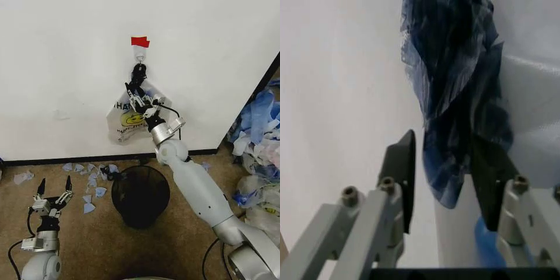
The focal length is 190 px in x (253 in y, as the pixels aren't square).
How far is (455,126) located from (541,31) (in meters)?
0.060

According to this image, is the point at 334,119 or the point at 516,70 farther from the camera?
the point at 334,119

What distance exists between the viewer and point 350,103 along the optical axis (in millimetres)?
229

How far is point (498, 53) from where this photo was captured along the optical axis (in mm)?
111

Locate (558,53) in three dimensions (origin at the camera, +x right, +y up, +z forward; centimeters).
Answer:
(7.3, 3.4, 9.9)

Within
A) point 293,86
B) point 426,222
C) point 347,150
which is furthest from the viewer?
point 293,86

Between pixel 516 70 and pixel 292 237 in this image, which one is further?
pixel 292 237

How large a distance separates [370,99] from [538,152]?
0.159m

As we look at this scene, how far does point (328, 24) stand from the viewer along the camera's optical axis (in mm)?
219

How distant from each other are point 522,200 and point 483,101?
52 millimetres

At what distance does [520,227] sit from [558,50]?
72 mm

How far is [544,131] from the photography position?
0.355 ft

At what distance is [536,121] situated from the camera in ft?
0.359

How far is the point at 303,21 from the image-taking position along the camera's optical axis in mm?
249

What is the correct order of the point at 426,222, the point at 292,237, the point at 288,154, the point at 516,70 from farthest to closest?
the point at 292,237, the point at 288,154, the point at 426,222, the point at 516,70

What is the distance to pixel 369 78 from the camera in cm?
19.9

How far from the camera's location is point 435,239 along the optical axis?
192mm

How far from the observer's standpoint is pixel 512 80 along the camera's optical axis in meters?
0.113

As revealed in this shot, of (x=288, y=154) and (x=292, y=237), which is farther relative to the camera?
(x=292, y=237)

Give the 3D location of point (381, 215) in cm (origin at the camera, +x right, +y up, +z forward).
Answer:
(-1.5, -2.2, 7.4)

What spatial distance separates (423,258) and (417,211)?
4.5 cm

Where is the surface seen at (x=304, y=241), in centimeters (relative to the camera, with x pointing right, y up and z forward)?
(-4.2, -2.8, 6.8)
